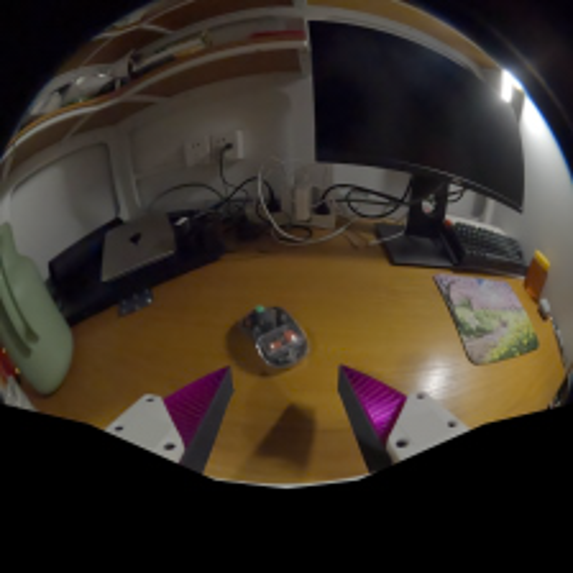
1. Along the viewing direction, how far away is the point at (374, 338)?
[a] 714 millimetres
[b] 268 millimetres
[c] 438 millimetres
b
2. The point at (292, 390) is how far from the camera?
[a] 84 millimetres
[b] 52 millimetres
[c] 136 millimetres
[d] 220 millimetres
d
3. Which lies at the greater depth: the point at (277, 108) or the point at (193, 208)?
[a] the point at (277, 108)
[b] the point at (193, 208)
b
